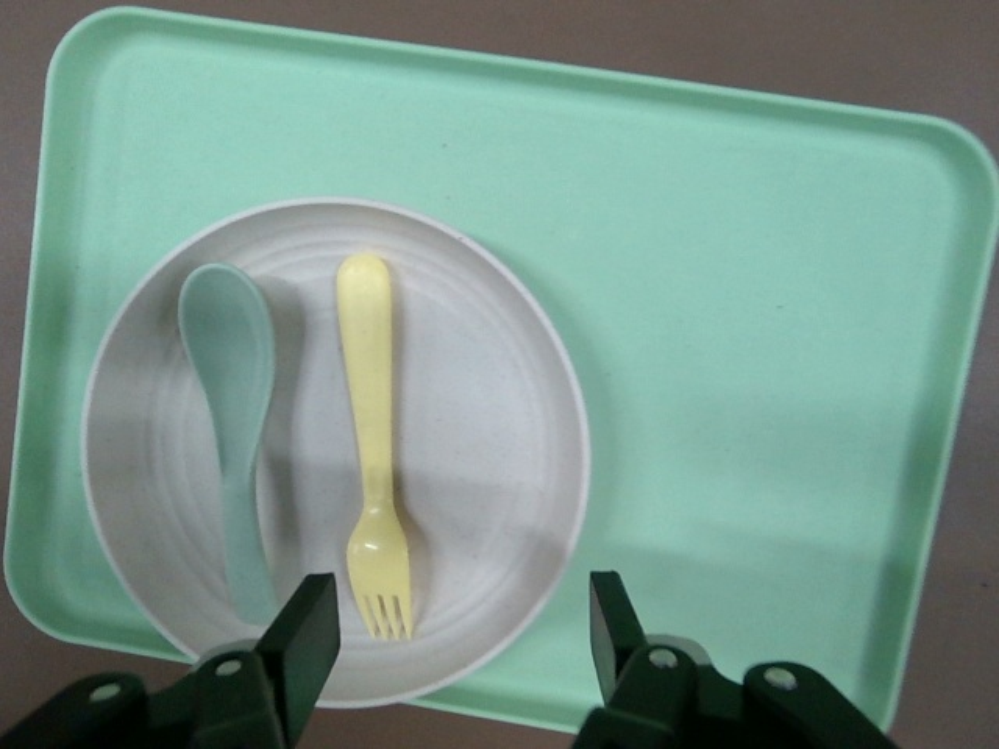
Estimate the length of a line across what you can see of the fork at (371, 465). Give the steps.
Physical size ≈ 15.6 cm
Edges: (358, 255), (383, 636)
Size in pixels = √((383 - 358)² + (636 - 255)²) = 382 px
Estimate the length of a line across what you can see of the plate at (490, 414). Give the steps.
Physical size ≈ 19.4 cm
Edges: (96, 362), (577, 531)
Size in pixels = √((577 - 96)² + (531 - 362)²) = 510 px
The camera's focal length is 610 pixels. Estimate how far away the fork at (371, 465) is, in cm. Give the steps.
Distance from the camera = focal length × physical size / size in pixels = 610 × 15.6 / 382 = 24.9 cm
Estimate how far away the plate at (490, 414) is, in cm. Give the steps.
Distance from the camera = focal length × physical size / size in pixels = 610 × 19.4 / 510 = 23.2 cm
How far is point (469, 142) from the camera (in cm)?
24.7
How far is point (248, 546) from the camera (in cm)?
23.3
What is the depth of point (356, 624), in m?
0.252
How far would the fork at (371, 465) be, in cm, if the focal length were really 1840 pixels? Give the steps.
Distance from the camera = focal length × physical size / size in pixels = 1840 × 15.6 / 382 = 75.1 cm
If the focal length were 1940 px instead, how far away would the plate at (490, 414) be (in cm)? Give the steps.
Distance from the camera = focal length × physical size / size in pixels = 1940 × 19.4 / 510 = 73.8 cm
